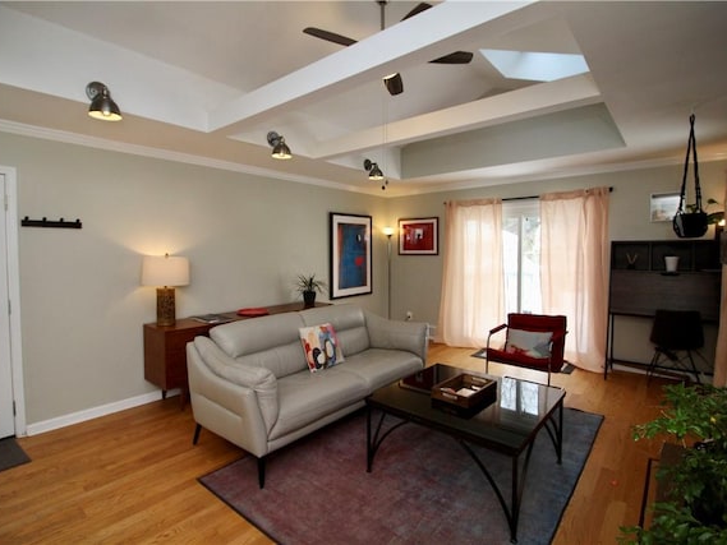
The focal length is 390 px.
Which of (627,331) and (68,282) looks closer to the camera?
(68,282)

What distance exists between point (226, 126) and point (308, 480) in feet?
8.48

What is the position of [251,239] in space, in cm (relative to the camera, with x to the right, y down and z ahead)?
(-130, -38, 440)

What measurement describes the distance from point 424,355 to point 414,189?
3098 mm

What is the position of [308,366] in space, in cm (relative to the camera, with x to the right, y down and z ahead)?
(-47, 80, 327)

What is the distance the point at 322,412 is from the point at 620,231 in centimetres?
396

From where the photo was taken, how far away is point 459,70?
153 inches

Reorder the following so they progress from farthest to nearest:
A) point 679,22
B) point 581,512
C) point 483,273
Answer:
point 483,273 > point 581,512 > point 679,22

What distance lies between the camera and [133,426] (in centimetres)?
311

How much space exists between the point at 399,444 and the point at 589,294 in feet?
10.3

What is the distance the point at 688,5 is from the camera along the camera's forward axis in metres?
1.62

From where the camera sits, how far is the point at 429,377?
2969 millimetres

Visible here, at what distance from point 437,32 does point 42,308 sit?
11.1 ft

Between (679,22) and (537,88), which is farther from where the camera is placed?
(537,88)

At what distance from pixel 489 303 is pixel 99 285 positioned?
460cm

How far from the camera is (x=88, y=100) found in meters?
2.43

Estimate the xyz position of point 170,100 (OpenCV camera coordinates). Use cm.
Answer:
(-146, -130, 286)

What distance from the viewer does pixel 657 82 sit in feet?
7.70

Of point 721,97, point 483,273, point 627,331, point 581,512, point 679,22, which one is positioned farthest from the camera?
point 483,273

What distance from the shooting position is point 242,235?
4308mm

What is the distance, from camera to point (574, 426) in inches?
126

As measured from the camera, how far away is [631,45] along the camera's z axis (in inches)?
75.6

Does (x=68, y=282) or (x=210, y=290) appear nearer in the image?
(x=68, y=282)
